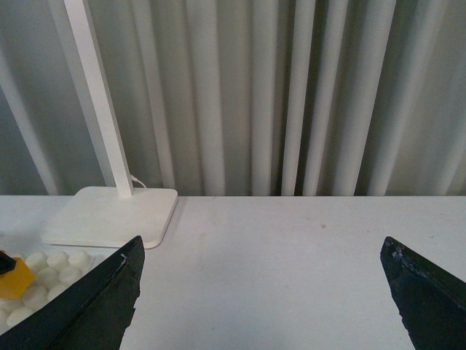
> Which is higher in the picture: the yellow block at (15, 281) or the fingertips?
the fingertips
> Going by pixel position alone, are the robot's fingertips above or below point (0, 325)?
above
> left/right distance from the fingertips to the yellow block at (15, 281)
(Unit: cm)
26.8 centimeters to the left
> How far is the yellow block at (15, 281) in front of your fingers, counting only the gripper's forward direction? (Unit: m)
0.158 meters
